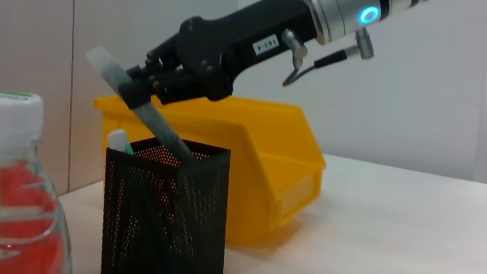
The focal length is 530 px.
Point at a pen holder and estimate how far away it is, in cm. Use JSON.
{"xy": [166, 207], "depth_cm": 37.5}
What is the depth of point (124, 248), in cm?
39.6
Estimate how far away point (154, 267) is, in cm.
38.4
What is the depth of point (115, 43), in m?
0.659
